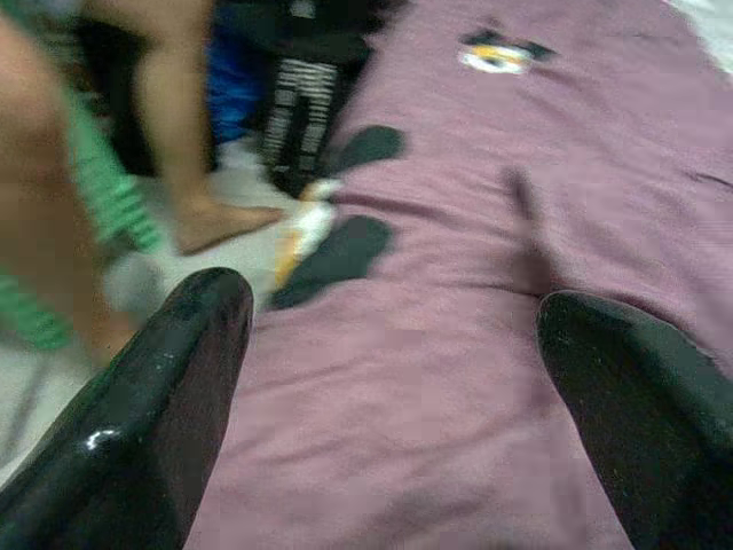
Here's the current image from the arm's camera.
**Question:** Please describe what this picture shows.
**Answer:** The picture shows a mauve fabric with dark and white printed motifs spread out between two dark gripper fingers, with a person's bare legs and foot visible on the left.

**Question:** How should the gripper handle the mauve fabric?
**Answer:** It should pinch a fold of the fabric gently and lift it slowly to avoid snagging or tugging it.

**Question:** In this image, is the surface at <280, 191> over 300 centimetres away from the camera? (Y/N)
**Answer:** N

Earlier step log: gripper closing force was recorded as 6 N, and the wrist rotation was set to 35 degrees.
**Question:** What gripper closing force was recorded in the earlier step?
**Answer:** The recorded gripper closing force was 6 N.

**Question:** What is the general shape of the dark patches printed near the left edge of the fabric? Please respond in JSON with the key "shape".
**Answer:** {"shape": "oval"}

